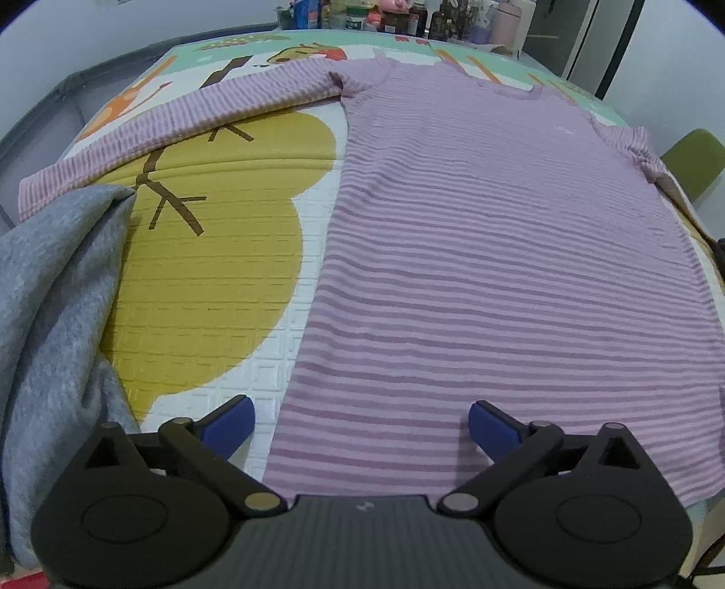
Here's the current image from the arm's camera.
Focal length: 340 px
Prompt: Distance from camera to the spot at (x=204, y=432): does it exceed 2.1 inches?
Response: Yes

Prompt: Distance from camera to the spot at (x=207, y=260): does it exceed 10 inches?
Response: No

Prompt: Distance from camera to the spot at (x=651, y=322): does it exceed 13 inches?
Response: No

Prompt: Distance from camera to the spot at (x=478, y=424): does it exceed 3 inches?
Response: Yes

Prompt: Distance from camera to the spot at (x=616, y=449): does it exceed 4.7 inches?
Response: No

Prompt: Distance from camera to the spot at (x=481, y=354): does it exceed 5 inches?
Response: Yes

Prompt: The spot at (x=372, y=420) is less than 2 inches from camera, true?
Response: No

